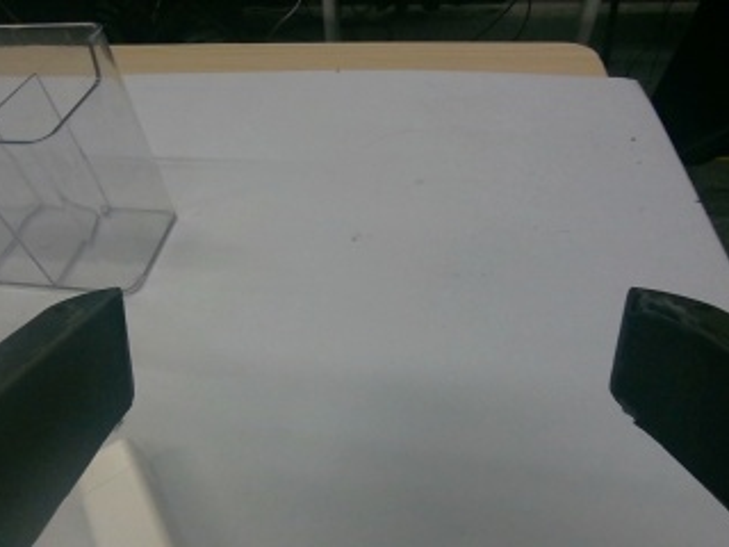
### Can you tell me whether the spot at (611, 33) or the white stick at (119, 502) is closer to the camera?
The white stick at (119, 502).

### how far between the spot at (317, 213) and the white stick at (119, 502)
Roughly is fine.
16cm.

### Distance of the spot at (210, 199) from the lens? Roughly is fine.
27cm.

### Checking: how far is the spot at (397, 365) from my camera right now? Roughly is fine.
20cm.

